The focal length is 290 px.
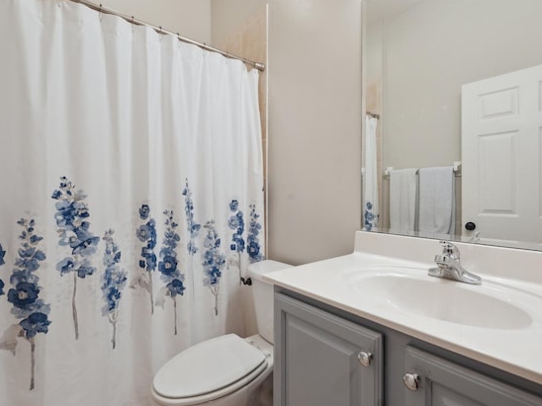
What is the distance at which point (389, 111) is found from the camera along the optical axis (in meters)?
1.15

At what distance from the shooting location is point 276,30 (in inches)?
63.6

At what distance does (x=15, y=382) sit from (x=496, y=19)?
6.78ft

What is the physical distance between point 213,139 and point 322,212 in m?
0.69

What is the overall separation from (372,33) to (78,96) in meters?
1.21

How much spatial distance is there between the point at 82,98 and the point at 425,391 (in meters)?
1.46

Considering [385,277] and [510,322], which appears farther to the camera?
[385,277]

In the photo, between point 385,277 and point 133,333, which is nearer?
point 385,277

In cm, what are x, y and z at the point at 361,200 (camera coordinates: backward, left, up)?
(-122, -39, 1)

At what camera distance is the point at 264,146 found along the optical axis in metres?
1.74

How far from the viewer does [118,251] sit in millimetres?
1272

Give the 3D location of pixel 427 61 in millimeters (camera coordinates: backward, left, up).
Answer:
(-1045, -580, 521)

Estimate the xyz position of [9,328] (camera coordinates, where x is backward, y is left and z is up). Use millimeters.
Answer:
(-1087, 947, -457)

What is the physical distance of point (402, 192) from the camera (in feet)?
3.70

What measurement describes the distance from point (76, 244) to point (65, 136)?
16.8 inches

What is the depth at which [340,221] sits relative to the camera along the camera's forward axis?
131cm

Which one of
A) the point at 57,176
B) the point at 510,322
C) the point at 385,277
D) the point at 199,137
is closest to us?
the point at 510,322

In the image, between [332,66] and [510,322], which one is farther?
[332,66]

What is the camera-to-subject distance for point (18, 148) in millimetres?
1091

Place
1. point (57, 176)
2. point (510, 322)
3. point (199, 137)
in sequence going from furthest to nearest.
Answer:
point (199, 137) > point (57, 176) > point (510, 322)

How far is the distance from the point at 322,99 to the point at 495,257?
95 centimetres

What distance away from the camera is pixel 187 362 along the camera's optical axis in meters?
1.18

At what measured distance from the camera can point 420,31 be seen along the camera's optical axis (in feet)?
3.48
